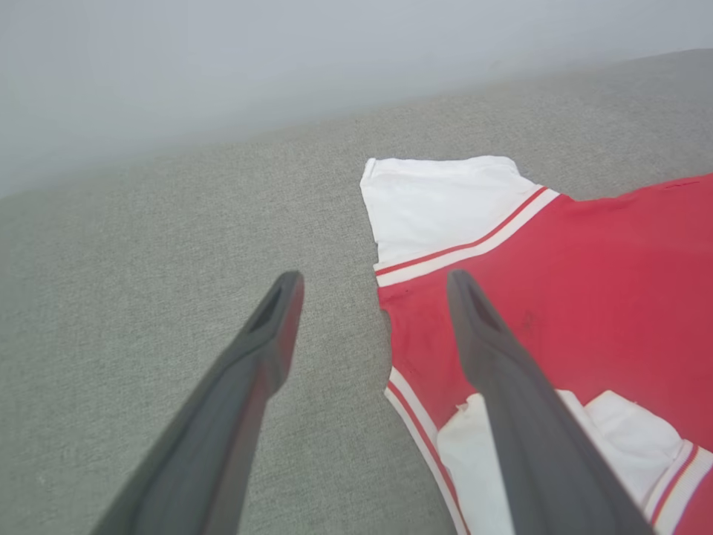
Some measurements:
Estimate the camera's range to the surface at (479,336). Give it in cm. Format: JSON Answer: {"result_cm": 7.7}
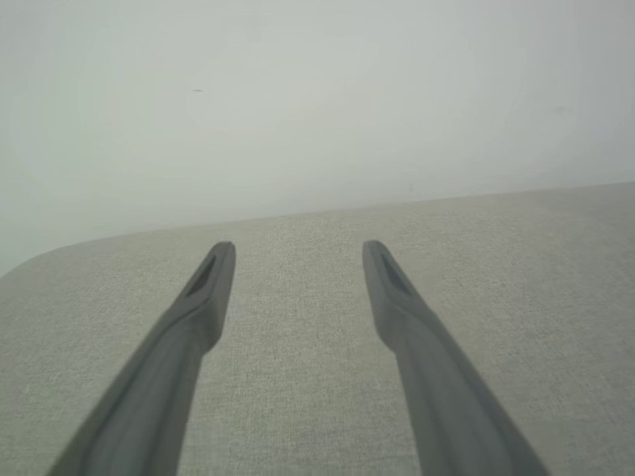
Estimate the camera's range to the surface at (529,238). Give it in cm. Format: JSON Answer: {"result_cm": 33.5}
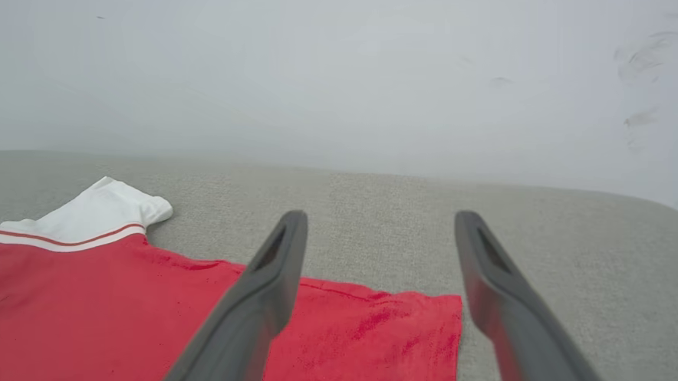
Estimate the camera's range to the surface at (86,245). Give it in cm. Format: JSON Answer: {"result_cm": 36.5}
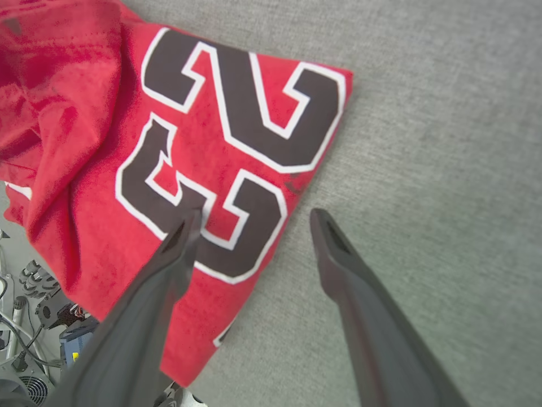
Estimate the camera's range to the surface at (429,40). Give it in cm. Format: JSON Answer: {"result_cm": 10.4}
